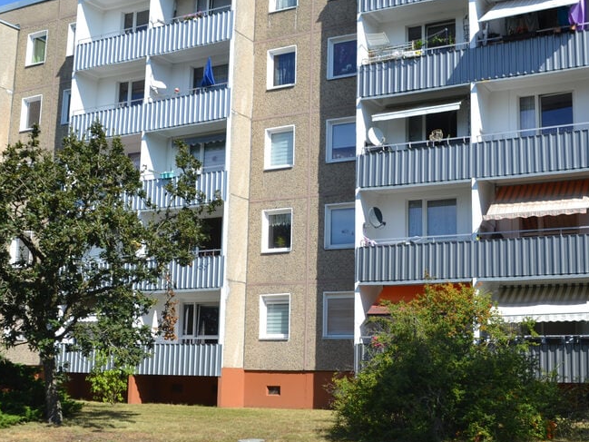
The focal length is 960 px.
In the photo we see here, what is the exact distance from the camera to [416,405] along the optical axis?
17.9m

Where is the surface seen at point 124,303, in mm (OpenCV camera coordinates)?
(-3728, 1814, 21276)

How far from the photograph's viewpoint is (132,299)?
69.9ft

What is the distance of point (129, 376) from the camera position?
3156 cm

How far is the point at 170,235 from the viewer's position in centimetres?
2217

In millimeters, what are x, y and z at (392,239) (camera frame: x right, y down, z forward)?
(2982, 553, 29030)

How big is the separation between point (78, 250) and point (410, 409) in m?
7.86

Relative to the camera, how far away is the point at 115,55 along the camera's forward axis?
34704 millimetres

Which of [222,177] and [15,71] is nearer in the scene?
[222,177]

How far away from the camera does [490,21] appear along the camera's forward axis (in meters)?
28.2

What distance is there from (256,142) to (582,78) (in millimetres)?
11017

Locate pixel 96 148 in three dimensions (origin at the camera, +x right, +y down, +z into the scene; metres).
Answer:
(-4.45, -1.64, 21.74)

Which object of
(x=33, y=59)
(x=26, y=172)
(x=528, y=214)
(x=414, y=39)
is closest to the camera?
(x=26, y=172)

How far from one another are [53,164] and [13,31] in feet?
67.5

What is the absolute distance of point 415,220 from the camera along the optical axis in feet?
95.6

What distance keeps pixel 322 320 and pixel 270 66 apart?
899 centimetres

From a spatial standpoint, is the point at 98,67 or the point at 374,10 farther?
the point at 98,67

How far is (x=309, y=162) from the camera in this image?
102 feet

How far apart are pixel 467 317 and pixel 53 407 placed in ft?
31.2

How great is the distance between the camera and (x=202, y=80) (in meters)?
33.6

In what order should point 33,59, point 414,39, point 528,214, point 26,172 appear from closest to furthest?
point 26,172 < point 528,214 < point 414,39 < point 33,59

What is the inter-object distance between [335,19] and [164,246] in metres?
12.9

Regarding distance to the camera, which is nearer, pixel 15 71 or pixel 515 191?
pixel 515 191
